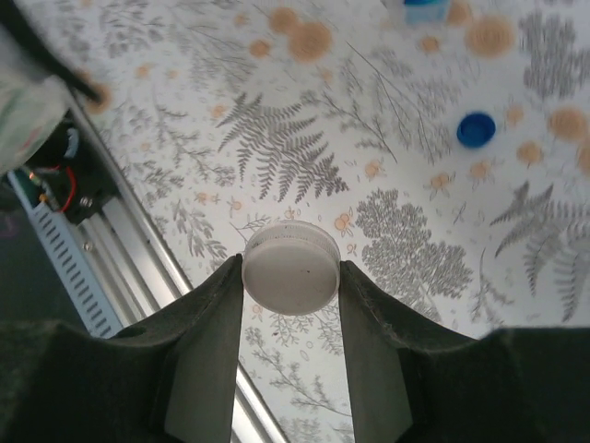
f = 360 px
**Question:** If you packed items into a bag while scanning the picture left to right, would the blue cap located at (477, 129) go in after the white cap located at (290, 278)? Answer in JSON.
**Answer:** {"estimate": "yes"}

**Question:** If a photographer sorted just the white cap located at (290, 278) and the blue cap located at (477, 129) into near and far layers, would the white cap located at (290, 278) go in the background or the foreground? Answer in JSON.
**Answer:** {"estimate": "the foreground"}

**Question:** In the camera image, if the gripper moves a little to the left, is it moving toward or away from the blue cap located at (477, 129)? Answer in JSON.
**Answer:** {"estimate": "away from"}

**Question:** By the rule that equal-sized things look smaller with distance, which of two equal-sized objects at these positions would seem smallest, the blue cap located at (477, 129) or the white cap located at (290, 278)? Answer in JSON.
**Answer:** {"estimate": "the blue cap"}

